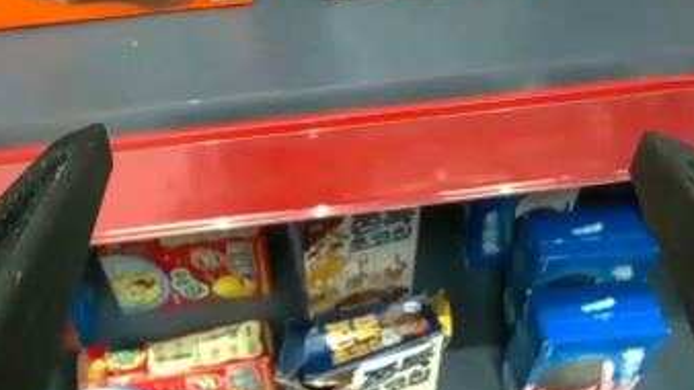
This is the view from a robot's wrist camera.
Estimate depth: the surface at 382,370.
Relative to the camera, the surface at 382,370 sits at a depth of 47.4 centimeters.
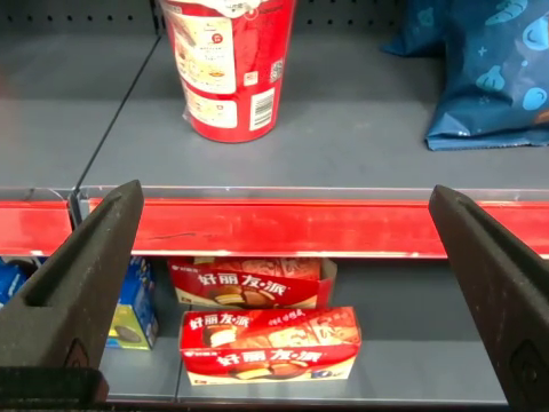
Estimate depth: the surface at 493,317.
Relative to the camera, the surface at 493,317 sits at a depth of 9.0 centimeters.
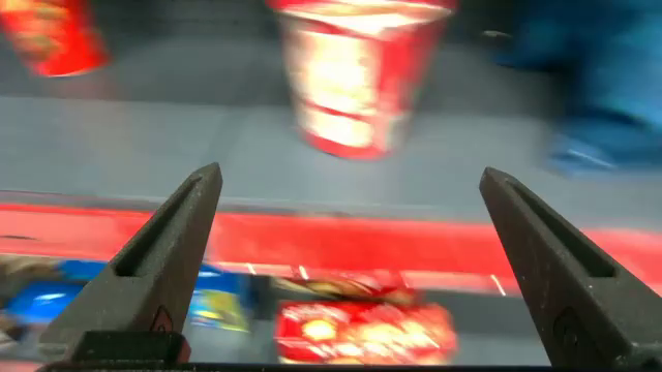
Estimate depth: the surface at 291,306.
Relative to the camera, the surface at 291,306 sits at a depth of 51.8 centimeters.
